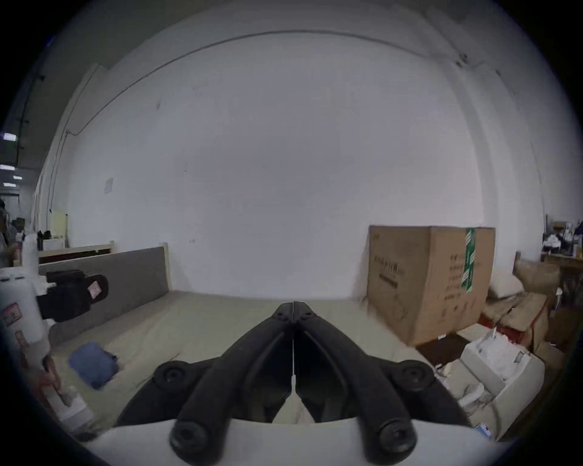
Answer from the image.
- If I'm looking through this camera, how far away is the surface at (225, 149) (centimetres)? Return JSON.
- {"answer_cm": 109.7}
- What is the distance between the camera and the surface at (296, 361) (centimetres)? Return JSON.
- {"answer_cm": 8.6}
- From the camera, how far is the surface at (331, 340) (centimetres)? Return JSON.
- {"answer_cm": 6.7}
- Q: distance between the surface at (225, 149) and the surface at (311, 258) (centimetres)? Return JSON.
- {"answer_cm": 97.9}
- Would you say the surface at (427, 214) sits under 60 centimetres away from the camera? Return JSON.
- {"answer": false}
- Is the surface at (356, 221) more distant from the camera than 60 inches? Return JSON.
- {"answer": false}
